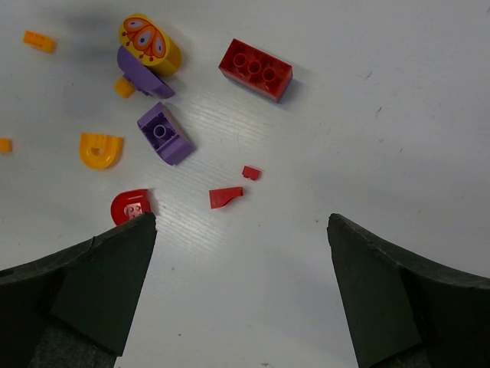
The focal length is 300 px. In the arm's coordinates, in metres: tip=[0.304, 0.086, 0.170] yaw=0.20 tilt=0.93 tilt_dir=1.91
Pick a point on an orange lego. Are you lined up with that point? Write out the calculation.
Orange lego: at (40, 41)
Where the gripper would land if it went straight down: (276, 206)
Gap right in the picture ≈ -0.279 m
Gap up in the picture ≈ 0.193 m
Picture right, in the arm's axes = (cos(yaw), sin(yaw)) = (cos(0.20), sin(0.20)) = (0.980, 0.199)
Picture up, in the arm's axes = (-sin(yaw), cos(yaw)) = (-0.199, 0.980)
Move = gap right × picture right + gap up × picture up = -0.279 × (0.980, 0.199) + 0.193 × (-0.199, 0.980) = (-0.312, 0.134) m
Target = tip + move = (0.304, 0.086) + (-0.312, 0.134) = (-0.008, 0.220) m
Distance to move = √((-0.312)² + 0.134²) = 0.340 m
Lined up (within 0.02 m)? 0.340 ≥ 0.02, so no
